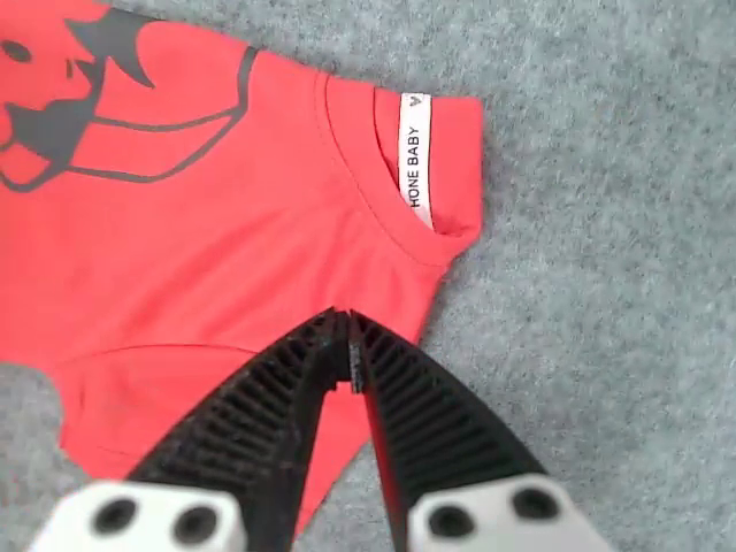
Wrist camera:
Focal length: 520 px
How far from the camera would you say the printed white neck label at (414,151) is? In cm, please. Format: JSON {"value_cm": 19.3}
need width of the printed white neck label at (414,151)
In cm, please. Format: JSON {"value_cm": 1.1}
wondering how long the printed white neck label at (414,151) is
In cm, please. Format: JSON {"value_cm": 4.4}
